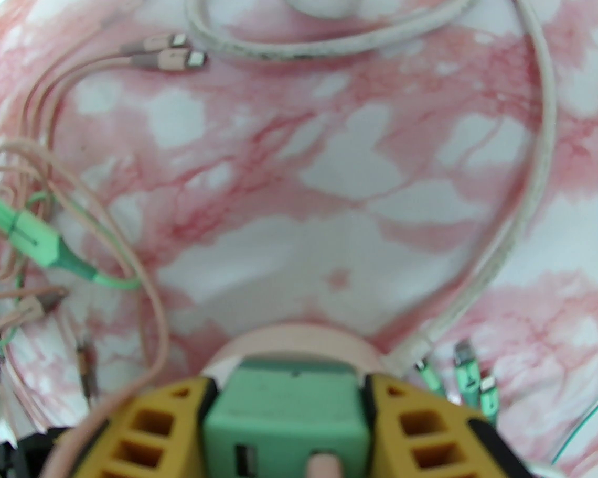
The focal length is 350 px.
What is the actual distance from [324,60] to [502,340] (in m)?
0.146

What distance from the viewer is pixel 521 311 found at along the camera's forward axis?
131 millimetres

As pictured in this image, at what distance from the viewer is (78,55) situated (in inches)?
5.81

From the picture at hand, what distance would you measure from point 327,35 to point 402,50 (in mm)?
33

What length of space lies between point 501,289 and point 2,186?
287mm

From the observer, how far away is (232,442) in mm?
66

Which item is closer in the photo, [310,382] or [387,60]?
[310,382]

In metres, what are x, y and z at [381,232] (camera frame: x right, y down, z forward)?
(0.033, -0.003, 0.137)

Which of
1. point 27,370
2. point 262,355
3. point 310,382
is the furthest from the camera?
point 27,370

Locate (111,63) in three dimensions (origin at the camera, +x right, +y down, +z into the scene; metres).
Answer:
(-0.097, -0.091, 0.145)

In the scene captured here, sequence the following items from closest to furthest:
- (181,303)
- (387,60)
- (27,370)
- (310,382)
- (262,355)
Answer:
(310,382)
(262,355)
(387,60)
(181,303)
(27,370)

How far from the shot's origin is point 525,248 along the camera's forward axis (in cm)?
12.9

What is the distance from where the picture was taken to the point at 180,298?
150mm

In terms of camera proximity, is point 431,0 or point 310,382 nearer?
point 310,382

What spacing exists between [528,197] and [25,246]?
204 mm

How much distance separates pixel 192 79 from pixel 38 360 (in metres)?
0.200

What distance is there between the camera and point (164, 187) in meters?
0.146

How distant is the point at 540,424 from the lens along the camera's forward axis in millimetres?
133

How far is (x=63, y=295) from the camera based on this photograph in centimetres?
16.0

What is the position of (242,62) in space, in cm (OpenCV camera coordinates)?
(-2.5, -7.7, 13.8)

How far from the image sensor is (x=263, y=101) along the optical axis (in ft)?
0.452

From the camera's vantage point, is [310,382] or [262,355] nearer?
[310,382]

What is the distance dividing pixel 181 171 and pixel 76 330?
0.364 ft
